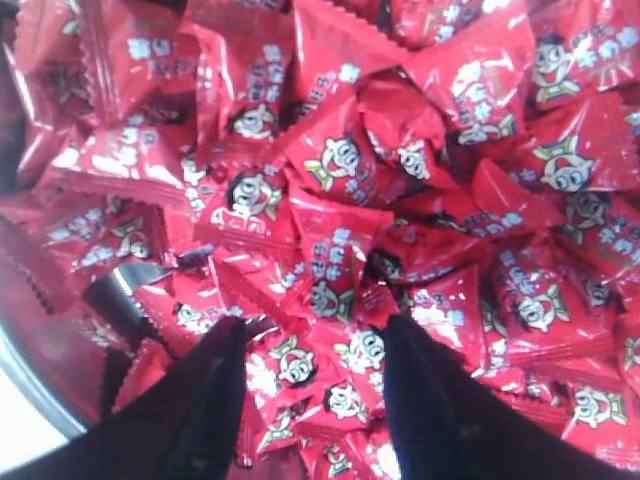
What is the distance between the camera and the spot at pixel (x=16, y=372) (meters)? Around 0.145 meters.
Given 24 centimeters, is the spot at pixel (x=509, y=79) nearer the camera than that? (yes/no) Yes
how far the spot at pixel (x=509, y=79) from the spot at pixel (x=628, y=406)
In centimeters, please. Looks like 10.5 centimeters.
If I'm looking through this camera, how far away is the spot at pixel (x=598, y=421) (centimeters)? The camera is 15.1 centimeters from the spot at pixel (x=598, y=421).
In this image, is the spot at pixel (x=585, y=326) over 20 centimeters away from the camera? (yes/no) No
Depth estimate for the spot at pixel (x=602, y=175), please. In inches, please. It's 5.0 inches away.
